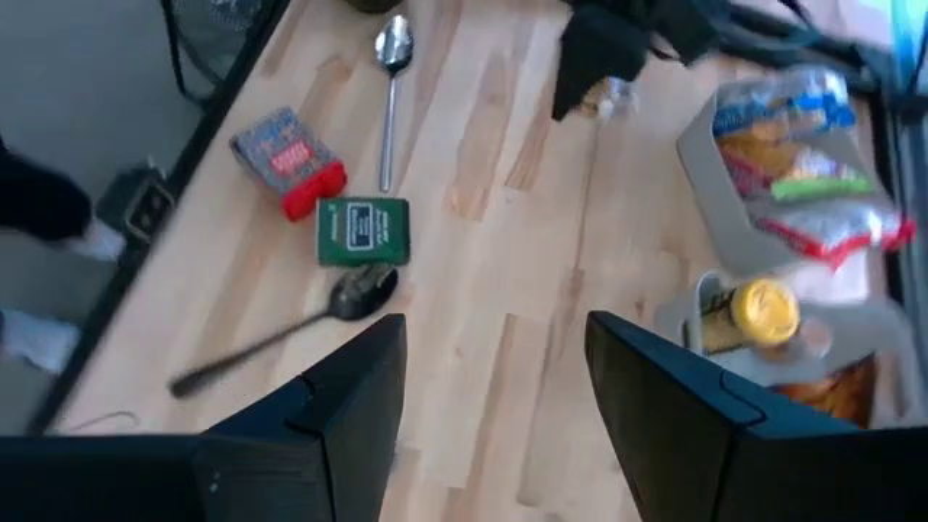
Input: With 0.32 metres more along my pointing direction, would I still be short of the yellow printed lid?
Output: no
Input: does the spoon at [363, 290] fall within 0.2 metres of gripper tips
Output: no
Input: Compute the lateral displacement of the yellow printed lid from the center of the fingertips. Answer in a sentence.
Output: The left/right gap between the gripper fingers and the yellow printed lid measures 0.219 metres right.
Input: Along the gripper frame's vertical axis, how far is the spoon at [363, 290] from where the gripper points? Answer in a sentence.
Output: The up/down offset of the spoon at [363, 290] from the tool axis, in the tool frame, is 0.115 metres down.
